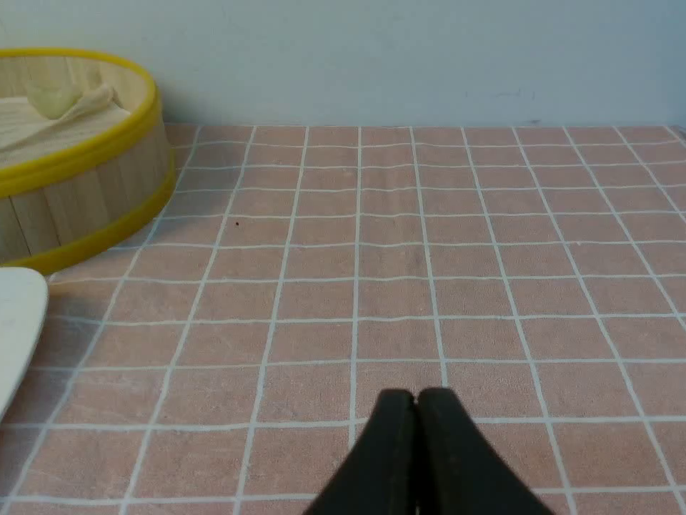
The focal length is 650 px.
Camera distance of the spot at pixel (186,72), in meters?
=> Close to 0.60 meters.
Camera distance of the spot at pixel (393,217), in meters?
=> Close to 0.47 meters.
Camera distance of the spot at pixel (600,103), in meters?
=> Close to 0.59 meters.
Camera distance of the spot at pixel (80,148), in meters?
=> Close to 0.42 meters.
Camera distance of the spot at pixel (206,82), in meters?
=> Close to 0.60 meters.
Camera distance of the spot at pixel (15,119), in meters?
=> Close to 0.56 meters.
